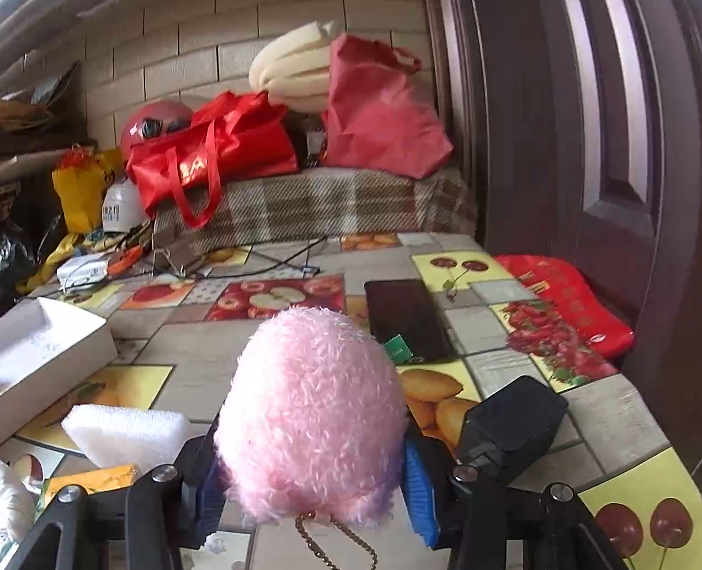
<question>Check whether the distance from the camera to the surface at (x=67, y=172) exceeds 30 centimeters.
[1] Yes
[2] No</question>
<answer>1</answer>
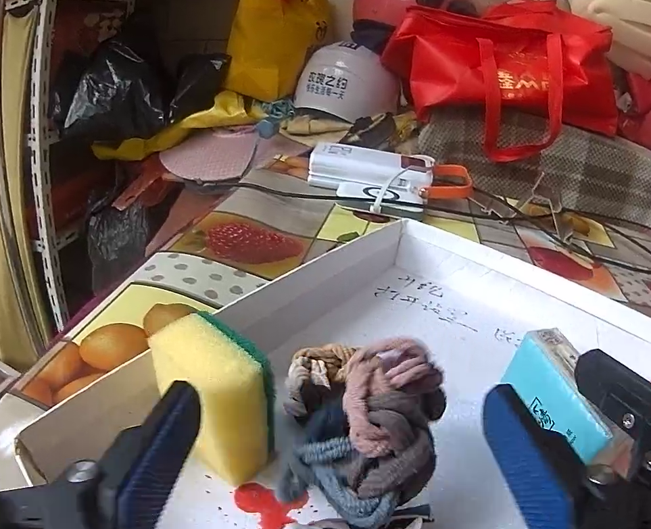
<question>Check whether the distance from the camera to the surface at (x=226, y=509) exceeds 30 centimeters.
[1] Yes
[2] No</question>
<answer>2</answer>
